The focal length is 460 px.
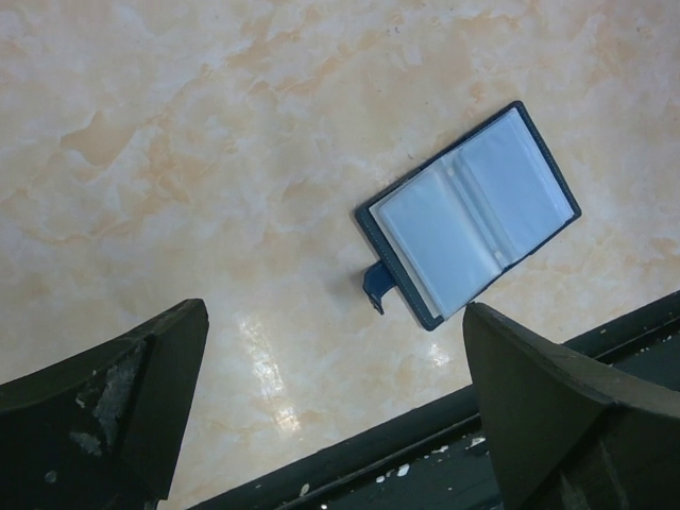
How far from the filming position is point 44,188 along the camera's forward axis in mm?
270

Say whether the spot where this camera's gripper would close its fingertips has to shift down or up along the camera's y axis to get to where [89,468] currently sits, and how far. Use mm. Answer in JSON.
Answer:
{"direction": "down", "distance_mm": 18}

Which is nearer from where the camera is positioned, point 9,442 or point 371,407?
point 9,442

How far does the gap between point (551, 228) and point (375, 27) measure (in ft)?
0.646

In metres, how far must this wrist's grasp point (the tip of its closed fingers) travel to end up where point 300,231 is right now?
0.168

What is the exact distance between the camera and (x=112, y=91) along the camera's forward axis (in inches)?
10.90

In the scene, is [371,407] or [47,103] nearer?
[47,103]

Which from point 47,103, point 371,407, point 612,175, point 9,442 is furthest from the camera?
point 612,175

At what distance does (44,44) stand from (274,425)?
279 millimetres

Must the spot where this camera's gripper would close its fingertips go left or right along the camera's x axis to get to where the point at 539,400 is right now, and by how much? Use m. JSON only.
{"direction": "right", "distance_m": 0.043}

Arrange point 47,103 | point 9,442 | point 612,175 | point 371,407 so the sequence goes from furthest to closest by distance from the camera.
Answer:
1. point 612,175
2. point 371,407
3. point 47,103
4. point 9,442

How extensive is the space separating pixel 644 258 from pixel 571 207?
94mm

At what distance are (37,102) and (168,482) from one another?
0.251 metres

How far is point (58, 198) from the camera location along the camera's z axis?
0.272m

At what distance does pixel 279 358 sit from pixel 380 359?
0.240ft

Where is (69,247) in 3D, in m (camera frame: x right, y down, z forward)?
(-0.165, -0.005, 0.275)

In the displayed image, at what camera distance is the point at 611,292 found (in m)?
0.381

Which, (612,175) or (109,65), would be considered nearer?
(109,65)

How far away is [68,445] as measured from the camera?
0.073m

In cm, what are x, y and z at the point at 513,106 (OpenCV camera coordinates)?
(12.9, -11.1, 34.4)

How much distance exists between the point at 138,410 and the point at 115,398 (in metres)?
0.012

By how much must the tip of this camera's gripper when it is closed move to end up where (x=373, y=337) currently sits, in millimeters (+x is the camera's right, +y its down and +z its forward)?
(26, 39, 180)

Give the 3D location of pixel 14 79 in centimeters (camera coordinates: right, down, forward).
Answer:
(-19.1, -10.3, 26.3)

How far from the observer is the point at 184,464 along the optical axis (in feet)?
0.984

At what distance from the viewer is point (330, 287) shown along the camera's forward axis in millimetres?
319

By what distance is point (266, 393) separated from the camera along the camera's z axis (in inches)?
12.26

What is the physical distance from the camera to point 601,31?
36.5 cm
